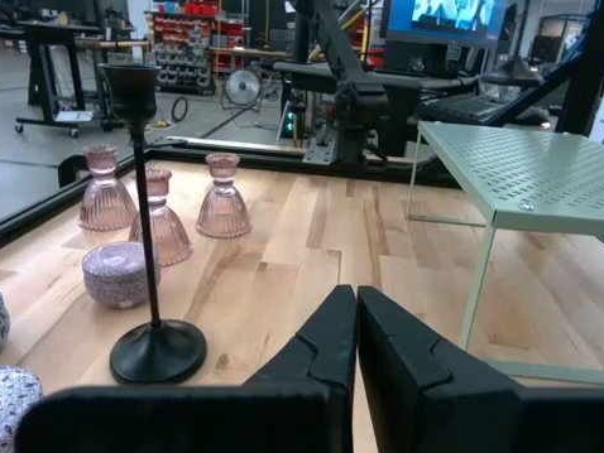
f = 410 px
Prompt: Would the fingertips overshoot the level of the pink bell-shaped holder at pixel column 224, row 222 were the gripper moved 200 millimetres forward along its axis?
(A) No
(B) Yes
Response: A

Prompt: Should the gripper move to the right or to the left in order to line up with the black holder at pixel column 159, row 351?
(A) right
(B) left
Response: B

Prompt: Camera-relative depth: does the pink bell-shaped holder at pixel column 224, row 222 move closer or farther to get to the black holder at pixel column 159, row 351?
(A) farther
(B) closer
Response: B

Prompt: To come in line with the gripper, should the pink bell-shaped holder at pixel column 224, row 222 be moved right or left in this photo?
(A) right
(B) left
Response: A

